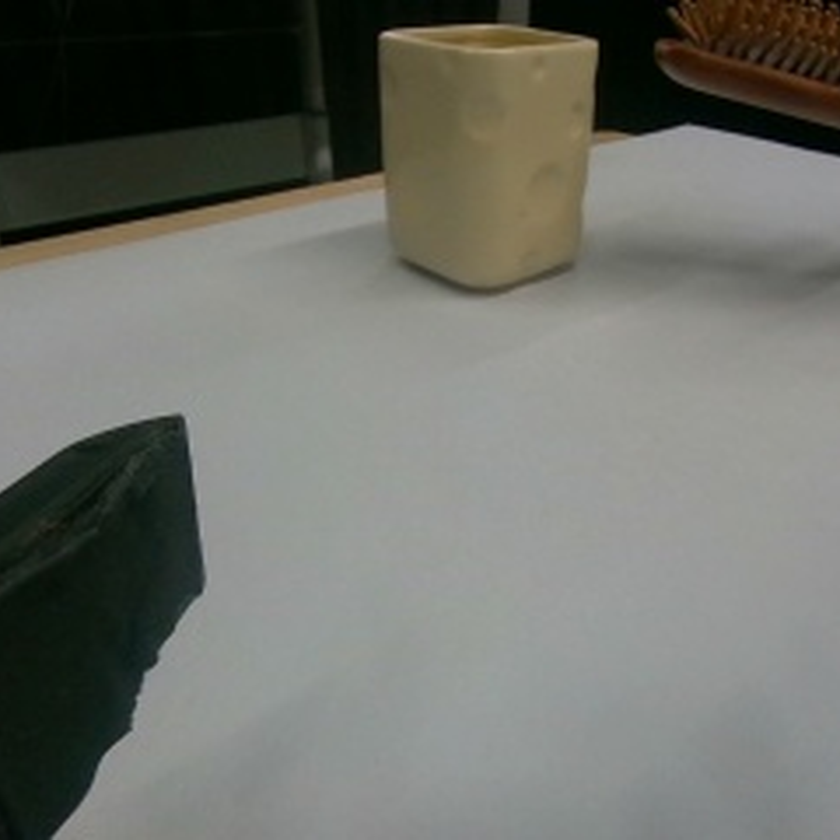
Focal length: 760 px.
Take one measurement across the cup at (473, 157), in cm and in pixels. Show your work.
Real size ≈ 10.0 cm
Edge pixels: (383, 157), (589, 157)
Size in pixels = 589 - 383 = 206 px
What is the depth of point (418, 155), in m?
0.35
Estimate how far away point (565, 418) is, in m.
0.28
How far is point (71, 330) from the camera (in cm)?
33.2
